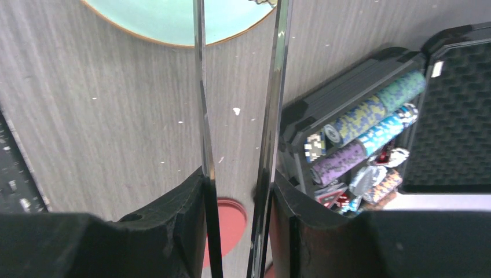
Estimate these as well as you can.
if the hand moves 2 inches straight ahead, does it still fall short of the pale green plate @ (156, 19)
Answer:
yes
Relative to the gripper, how far over to the left or right is the pale green plate @ (156, 19)? Use inches. Leave out the unit. Use signs: + is left.
Answer:
2.3
